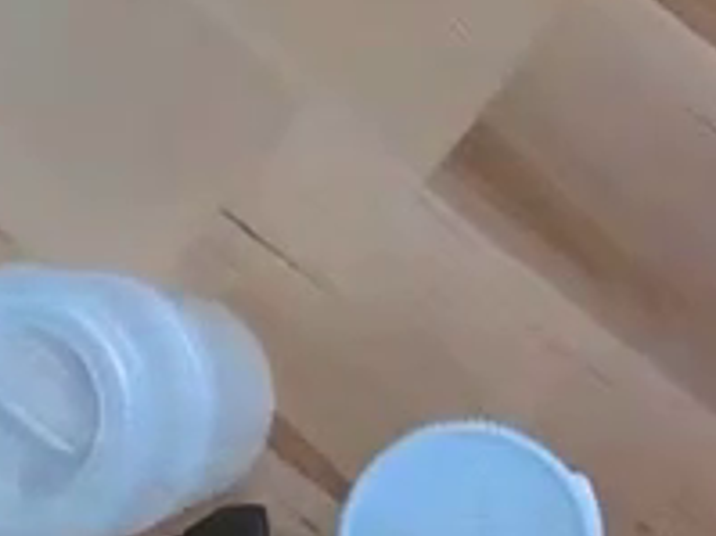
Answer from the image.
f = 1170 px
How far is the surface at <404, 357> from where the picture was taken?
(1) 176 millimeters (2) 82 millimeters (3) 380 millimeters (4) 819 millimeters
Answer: 1
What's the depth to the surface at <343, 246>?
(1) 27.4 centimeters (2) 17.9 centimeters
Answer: 2
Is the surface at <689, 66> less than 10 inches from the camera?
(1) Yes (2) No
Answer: 1
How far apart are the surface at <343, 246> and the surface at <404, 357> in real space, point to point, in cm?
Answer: 1.9 centimeters
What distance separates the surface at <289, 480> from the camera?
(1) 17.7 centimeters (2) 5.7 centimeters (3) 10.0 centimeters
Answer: 1
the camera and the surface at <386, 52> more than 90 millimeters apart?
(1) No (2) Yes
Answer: 2
